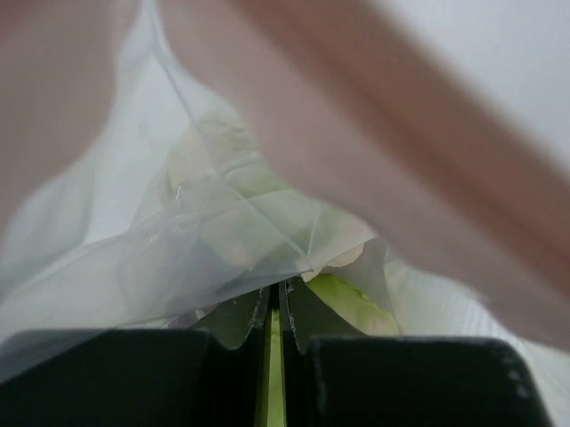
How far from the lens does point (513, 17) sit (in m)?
0.217

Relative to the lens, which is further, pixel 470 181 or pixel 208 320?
pixel 470 181

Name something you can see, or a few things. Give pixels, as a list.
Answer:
- green apple (352, 303)
- pale leafy vegetable (223, 156)

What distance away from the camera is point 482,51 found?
222 millimetres

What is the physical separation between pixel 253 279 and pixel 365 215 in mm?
136

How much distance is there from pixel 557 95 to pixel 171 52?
25.4cm

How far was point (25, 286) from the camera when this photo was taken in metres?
0.246

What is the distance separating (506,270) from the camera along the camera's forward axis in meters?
0.219

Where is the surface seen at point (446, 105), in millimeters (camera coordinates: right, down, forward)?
(106, -73, 228)

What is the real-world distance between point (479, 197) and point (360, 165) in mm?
79

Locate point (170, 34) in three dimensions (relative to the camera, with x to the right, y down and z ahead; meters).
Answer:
(-0.081, -0.130, 0.245)

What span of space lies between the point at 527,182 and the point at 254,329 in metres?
0.219

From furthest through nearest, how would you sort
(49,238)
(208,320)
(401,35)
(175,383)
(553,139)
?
(49,238)
(401,35)
(553,139)
(208,320)
(175,383)

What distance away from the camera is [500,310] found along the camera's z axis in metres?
0.229

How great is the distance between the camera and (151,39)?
247 mm

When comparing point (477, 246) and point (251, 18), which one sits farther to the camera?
point (251, 18)

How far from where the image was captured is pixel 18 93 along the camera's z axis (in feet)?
0.791

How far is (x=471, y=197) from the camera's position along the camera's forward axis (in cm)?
22.3
